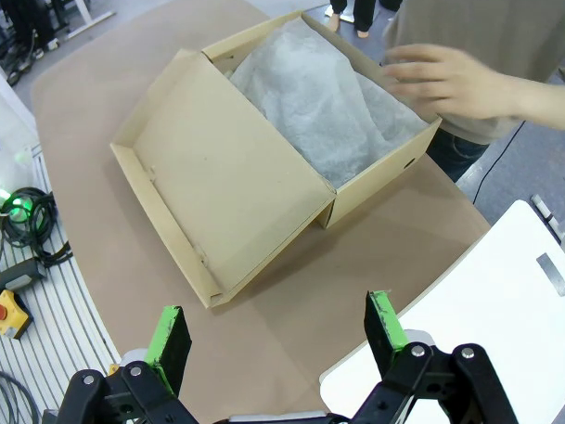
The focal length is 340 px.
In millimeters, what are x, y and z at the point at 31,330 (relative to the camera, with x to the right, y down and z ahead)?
(-546, 255, 557)

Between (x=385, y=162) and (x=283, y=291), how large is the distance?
21.7 cm

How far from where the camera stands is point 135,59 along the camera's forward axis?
0.735 m

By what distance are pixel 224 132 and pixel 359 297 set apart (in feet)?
0.934

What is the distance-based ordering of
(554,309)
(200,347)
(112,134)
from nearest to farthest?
1. (554,309)
2. (200,347)
3. (112,134)

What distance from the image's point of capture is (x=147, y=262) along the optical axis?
0.507 m

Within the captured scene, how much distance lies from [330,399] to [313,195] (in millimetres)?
251

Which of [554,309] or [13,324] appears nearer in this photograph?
[554,309]

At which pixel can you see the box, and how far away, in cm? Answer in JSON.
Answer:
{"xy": [378, 176], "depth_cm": 43.3}

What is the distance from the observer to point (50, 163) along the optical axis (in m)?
0.621

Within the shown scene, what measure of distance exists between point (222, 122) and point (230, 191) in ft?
0.310

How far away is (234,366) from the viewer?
0.409 m

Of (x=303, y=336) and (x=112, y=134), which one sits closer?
(x=303, y=336)

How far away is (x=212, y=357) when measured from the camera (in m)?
0.418

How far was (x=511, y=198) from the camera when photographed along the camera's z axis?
41.71 inches

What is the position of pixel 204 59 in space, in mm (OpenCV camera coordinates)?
(-113, -223, 452)

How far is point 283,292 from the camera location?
452 millimetres

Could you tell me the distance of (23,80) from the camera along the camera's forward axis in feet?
5.900
